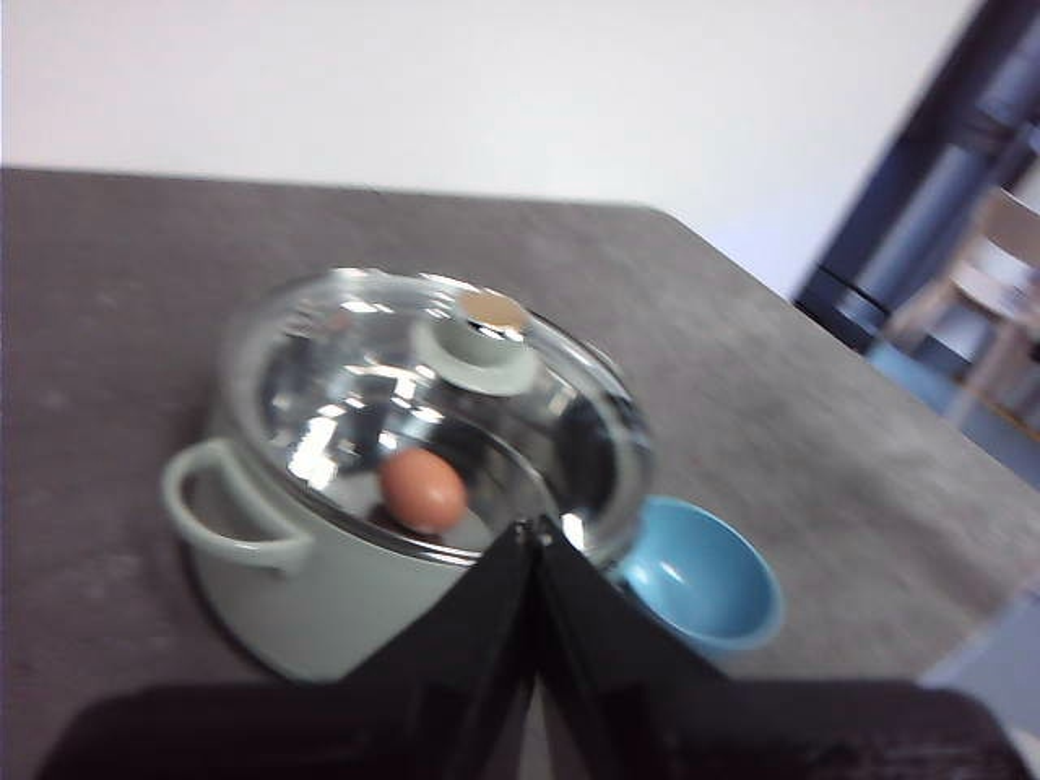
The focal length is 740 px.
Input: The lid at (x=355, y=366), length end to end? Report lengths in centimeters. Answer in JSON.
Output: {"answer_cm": 23.5}
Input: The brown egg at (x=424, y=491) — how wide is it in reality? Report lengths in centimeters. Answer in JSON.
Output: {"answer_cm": 5.3}
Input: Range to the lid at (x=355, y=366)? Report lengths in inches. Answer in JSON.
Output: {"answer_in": 18.0}
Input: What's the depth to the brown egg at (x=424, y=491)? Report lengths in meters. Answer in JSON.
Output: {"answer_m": 0.411}
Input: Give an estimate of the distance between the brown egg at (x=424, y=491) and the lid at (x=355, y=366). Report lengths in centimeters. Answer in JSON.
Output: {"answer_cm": 9.9}
